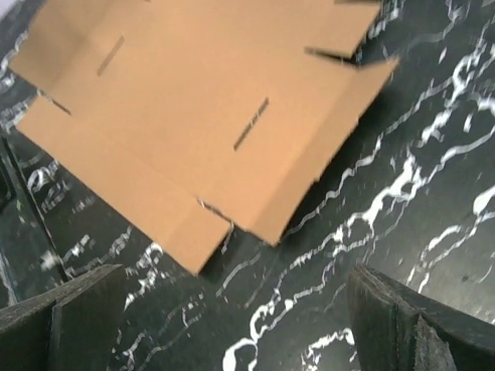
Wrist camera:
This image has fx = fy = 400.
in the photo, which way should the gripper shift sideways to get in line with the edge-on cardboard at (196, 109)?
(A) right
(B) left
B
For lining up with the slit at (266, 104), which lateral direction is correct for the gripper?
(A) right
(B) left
A
